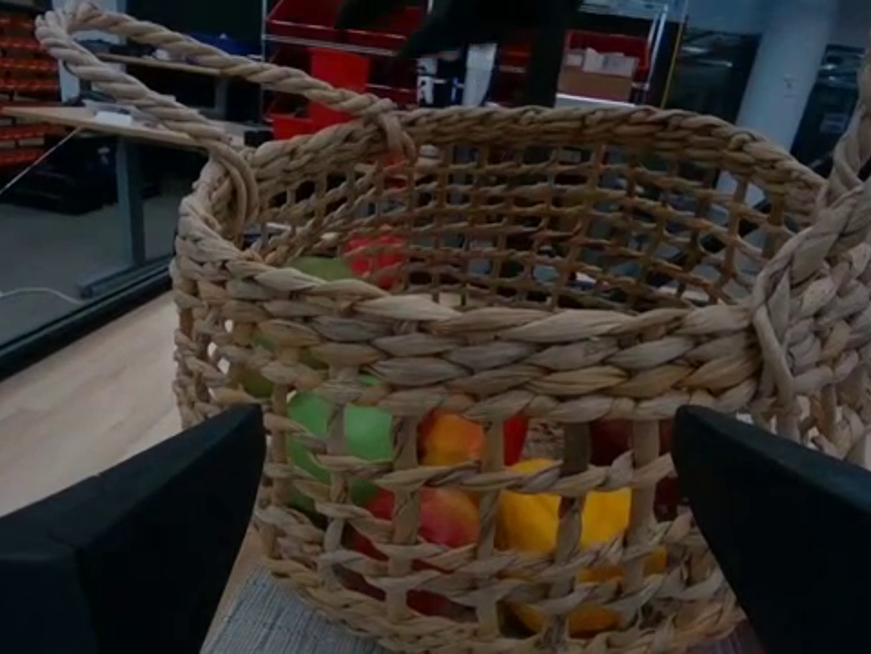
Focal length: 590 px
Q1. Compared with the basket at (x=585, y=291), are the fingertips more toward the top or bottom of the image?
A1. bottom

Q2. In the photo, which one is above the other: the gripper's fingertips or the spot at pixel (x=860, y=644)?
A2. the gripper's fingertips

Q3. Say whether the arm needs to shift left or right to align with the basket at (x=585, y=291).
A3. right

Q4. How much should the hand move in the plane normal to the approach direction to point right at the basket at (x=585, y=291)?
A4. right by 8.9 cm, then down by 4.7 cm

